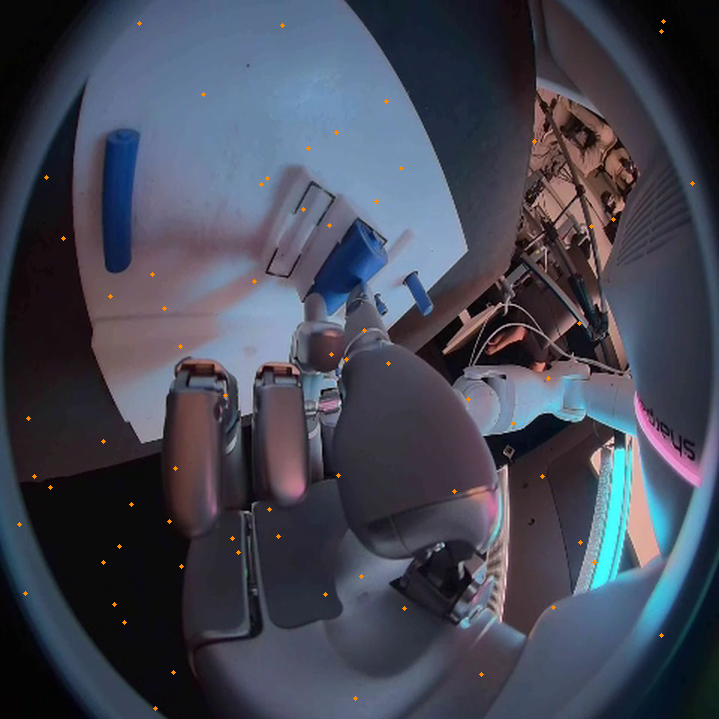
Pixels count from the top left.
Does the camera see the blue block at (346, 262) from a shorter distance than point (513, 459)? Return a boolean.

True

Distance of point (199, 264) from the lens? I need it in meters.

0.09

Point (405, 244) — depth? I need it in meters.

0.19

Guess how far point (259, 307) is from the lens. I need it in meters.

0.15

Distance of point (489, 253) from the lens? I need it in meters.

0.35

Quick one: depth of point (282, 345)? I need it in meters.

0.22

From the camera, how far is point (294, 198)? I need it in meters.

0.10

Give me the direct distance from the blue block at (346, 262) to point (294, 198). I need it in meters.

0.05

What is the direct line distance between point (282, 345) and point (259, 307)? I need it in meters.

0.07

